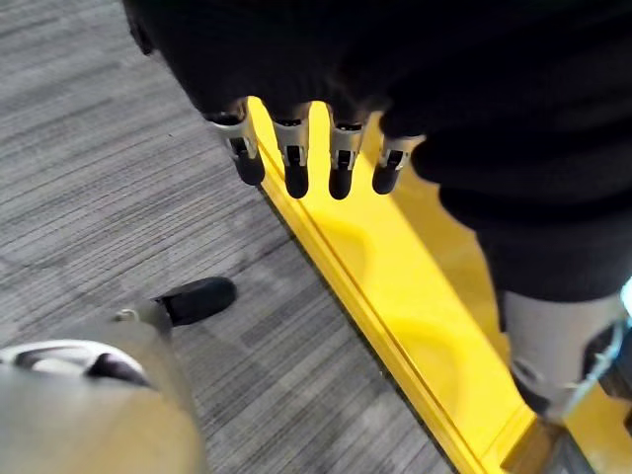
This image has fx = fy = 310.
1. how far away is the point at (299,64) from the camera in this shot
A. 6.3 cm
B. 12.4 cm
A
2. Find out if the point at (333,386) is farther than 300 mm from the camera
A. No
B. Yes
B
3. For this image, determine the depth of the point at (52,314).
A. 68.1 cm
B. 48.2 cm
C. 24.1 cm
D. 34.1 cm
B
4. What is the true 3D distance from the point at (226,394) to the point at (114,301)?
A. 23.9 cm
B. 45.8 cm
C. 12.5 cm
A
